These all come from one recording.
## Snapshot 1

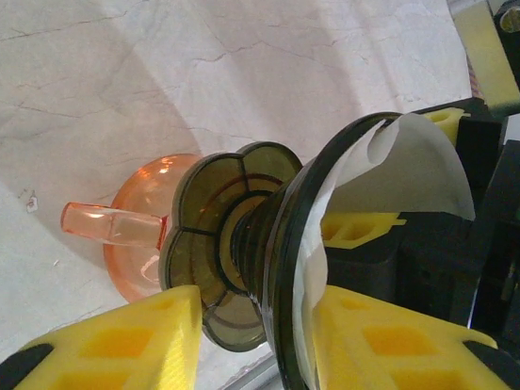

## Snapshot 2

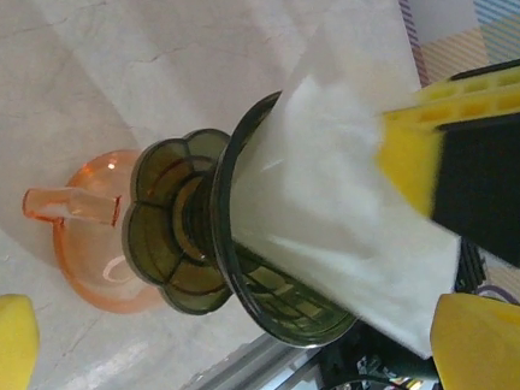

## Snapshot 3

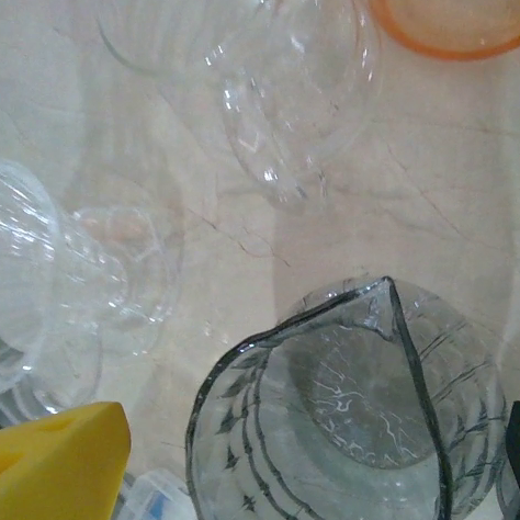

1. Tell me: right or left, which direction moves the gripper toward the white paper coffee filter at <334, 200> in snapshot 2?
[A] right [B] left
[A]
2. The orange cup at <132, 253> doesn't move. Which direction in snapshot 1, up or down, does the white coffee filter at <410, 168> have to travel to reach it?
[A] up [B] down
[B]
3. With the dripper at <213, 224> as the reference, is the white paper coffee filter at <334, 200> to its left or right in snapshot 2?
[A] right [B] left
[A]
